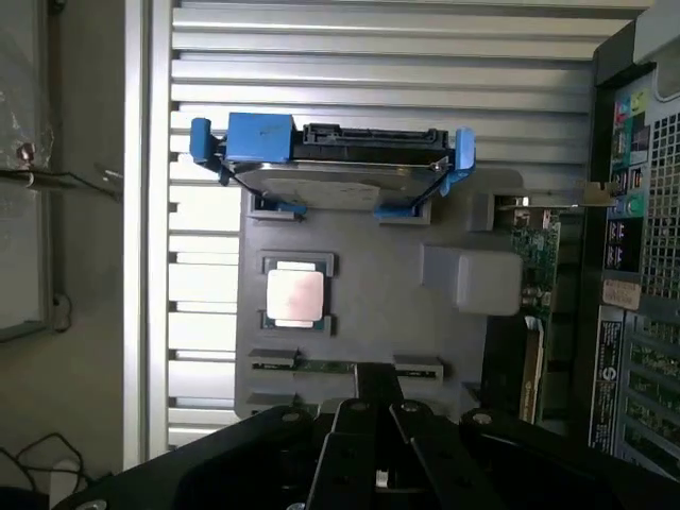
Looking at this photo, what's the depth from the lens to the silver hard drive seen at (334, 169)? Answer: The silver hard drive seen at (334, 169) sits about 18.0 cm away.
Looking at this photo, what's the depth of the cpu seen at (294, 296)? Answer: The cpu seen at (294, 296) sits about 31.3 cm away.
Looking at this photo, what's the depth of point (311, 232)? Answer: Point (311, 232) sits about 32.4 cm away.
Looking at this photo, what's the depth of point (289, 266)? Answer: Point (289, 266) sits about 31.5 cm away.
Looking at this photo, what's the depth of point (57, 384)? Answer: Point (57, 384) sits about 119.1 cm away.
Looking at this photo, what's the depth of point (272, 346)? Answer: Point (272, 346) sits about 32.9 cm away.
